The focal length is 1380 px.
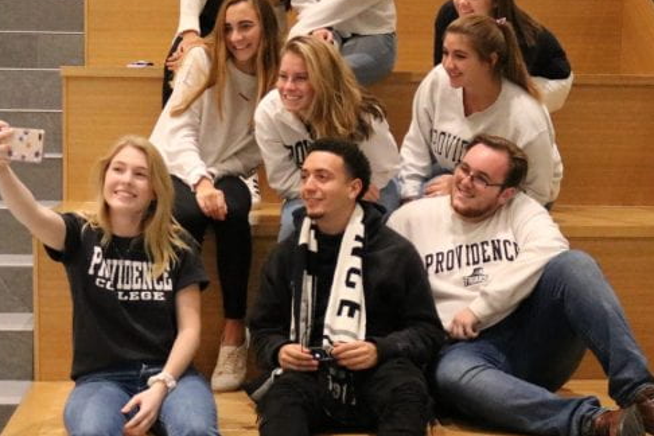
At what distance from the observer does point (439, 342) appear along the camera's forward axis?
319cm

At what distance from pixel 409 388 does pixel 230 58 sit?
1.24 m

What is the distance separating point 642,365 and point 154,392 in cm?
108

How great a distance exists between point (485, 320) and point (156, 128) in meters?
1.08

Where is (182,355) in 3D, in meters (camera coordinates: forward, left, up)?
(3.11, 0.32, -0.31)

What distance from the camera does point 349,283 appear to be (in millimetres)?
3165

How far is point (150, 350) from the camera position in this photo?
10.4 feet

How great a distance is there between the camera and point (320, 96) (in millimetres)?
3539

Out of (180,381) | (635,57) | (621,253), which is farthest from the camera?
(635,57)

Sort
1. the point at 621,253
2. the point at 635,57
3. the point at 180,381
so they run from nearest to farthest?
the point at 180,381, the point at 621,253, the point at 635,57

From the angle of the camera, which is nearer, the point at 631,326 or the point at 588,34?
the point at 631,326

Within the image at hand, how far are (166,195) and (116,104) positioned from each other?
1.09 meters

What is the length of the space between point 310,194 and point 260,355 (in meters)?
0.38

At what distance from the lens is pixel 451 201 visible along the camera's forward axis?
3.50 meters

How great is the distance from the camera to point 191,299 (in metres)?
3.20

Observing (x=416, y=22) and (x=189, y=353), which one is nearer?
(x=189, y=353)

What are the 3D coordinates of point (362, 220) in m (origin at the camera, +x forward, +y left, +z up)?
(3.25, -0.08, 0.00)

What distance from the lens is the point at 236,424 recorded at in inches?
125

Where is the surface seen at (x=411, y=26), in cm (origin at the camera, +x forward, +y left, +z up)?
(544, -33, 76)

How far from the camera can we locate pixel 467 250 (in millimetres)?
3408

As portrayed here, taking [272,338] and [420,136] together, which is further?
[420,136]

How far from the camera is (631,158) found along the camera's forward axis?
14.4ft

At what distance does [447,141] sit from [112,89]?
3.61ft
